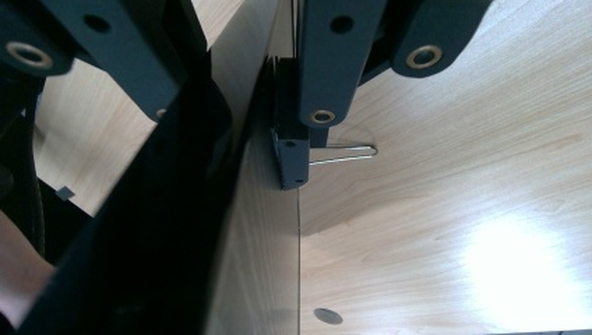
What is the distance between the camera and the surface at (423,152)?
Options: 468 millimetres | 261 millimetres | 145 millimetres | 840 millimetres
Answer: 261 millimetres
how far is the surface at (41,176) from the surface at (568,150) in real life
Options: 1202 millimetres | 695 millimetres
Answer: 695 millimetres
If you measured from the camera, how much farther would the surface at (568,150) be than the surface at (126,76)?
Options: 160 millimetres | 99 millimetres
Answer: 160 millimetres
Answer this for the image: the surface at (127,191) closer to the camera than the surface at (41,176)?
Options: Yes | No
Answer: Yes
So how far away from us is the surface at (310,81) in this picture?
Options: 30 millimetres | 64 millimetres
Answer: 64 millimetres
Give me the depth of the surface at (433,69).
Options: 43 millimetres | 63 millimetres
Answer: 63 millimetres
